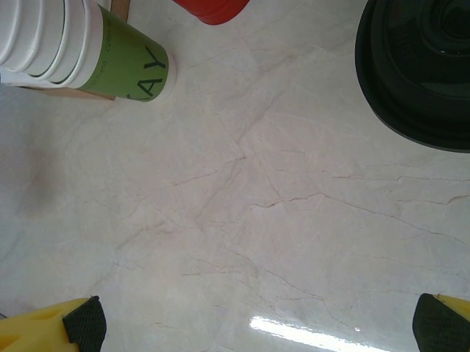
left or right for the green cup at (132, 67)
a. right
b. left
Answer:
b
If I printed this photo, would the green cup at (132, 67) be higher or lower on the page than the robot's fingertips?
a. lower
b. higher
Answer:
b
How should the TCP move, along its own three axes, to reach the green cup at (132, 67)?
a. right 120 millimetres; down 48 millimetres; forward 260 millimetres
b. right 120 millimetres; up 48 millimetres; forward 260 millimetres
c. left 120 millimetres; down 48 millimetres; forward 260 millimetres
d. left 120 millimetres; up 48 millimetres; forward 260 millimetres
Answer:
d
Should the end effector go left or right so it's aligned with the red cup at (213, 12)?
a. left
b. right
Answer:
a
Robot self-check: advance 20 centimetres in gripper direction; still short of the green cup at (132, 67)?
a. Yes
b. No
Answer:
a
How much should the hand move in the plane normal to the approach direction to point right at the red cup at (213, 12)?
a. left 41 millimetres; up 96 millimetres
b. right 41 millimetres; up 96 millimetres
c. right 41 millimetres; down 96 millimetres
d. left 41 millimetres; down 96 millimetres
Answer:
a
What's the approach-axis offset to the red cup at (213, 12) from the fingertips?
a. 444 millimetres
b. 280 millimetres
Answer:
b
